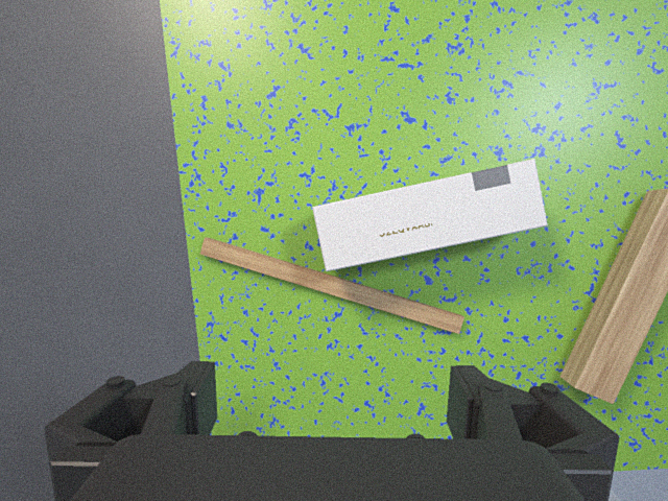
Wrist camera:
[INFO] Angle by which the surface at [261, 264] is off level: 0°
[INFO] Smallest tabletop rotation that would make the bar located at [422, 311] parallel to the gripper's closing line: 16°
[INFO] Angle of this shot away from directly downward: 5°
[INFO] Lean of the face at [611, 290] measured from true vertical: 0°
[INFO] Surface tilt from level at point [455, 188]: 0°
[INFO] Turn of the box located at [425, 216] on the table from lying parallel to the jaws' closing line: 13°
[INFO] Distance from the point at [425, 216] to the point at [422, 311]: 80 mm
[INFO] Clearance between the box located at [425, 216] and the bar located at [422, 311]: 7 mm
